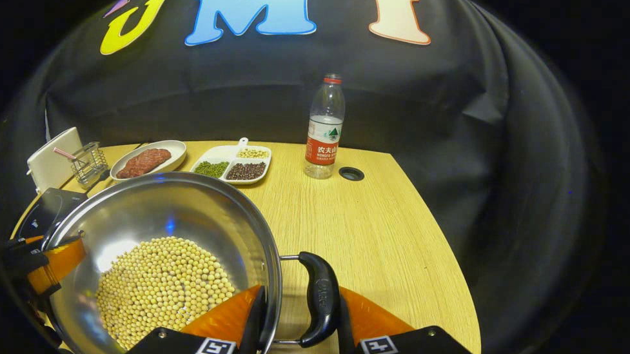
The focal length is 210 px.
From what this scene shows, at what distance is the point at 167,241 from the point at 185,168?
0.877ft

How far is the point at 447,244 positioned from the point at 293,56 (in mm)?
562

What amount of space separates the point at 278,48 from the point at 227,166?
35.7cm

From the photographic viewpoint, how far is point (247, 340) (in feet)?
0.196

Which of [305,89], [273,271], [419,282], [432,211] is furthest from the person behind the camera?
[432,211]

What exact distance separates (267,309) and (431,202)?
660 mm

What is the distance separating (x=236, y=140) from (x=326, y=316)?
550 mm

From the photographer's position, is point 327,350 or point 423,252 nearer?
point 327,350

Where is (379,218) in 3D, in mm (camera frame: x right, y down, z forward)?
(111, 76, 332)

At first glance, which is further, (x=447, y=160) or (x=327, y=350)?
(x=447, y=160)

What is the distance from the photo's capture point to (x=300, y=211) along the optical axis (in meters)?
0.325

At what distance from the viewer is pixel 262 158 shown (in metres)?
0.442

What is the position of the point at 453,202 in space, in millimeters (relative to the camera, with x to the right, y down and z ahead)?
(479, 77, 589)

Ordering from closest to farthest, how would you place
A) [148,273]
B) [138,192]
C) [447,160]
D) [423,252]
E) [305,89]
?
[148,273] → [138,192] → [423,252] → [305,89] → [447,160]

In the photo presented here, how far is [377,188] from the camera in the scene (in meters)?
0.413

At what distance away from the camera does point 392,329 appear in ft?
0.220

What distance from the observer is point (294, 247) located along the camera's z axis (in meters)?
0.258

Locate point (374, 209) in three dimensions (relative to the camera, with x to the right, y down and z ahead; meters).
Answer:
(0.107, 0.063, 0.351)

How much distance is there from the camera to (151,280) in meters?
0.140

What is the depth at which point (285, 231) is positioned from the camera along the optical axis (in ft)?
0.933

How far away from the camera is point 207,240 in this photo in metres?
0.190

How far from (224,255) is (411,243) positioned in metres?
0.268

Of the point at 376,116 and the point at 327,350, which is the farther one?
the point at 376,116
